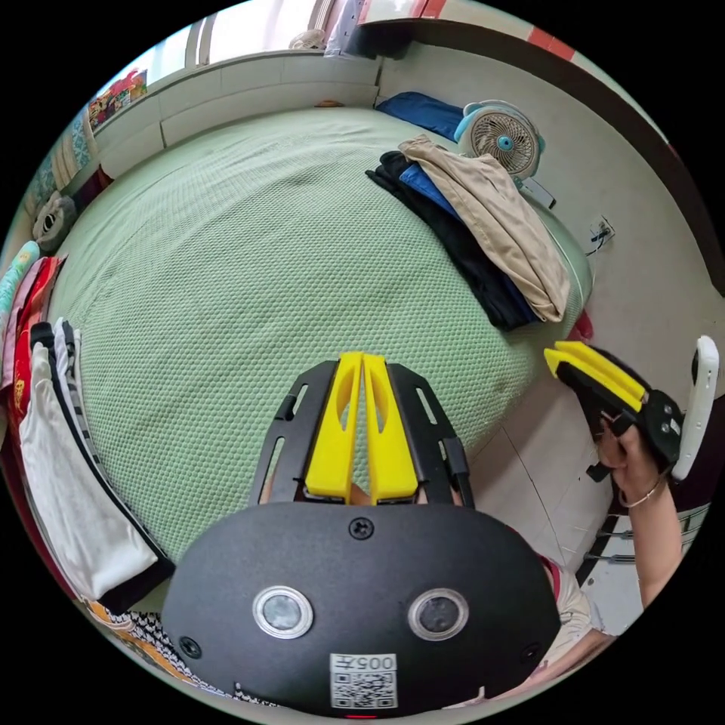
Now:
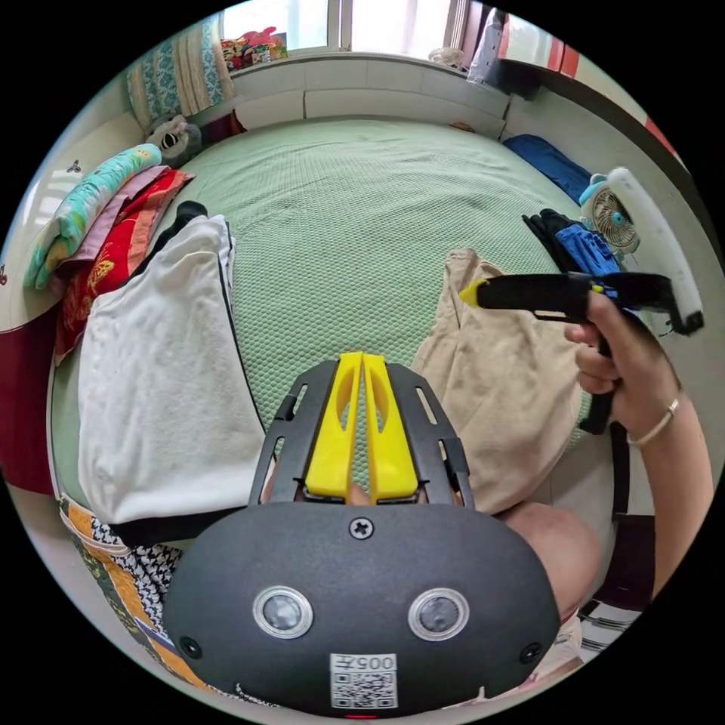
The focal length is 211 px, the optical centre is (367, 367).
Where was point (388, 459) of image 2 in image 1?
moved
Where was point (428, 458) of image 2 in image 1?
moved
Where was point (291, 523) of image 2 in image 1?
on the gripper
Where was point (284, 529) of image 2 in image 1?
on the gripper
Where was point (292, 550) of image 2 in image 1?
on the gripper
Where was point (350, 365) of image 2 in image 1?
moved
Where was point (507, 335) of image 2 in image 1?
hidden
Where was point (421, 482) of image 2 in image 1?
on the gripper
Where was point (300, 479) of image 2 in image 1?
on the gripper
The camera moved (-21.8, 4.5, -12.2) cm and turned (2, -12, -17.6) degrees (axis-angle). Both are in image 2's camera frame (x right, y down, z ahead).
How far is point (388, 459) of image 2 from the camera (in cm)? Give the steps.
Same point in image 1: it moved, so can't triangulate
Depth by eye ≈ 7.2 cm
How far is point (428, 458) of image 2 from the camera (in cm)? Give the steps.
Same point in image 1: it moved, so can't triangulate
Depth by eye ≈ 7.0 cm
